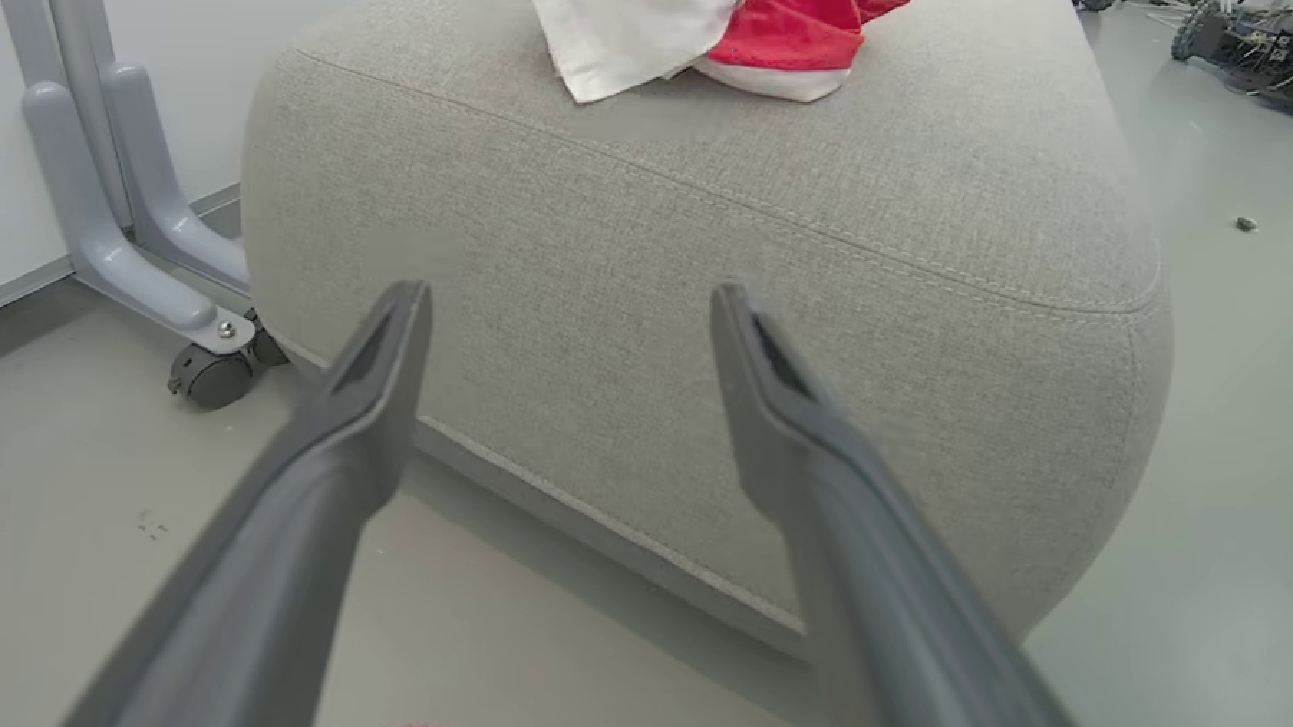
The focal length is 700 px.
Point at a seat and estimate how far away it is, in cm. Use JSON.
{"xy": [778, 247], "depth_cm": 31.4}
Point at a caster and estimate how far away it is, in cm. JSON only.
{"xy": [203, 373], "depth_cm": 57.7}
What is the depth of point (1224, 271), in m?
1.012
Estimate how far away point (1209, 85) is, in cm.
187.3
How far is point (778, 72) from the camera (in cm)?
35.1
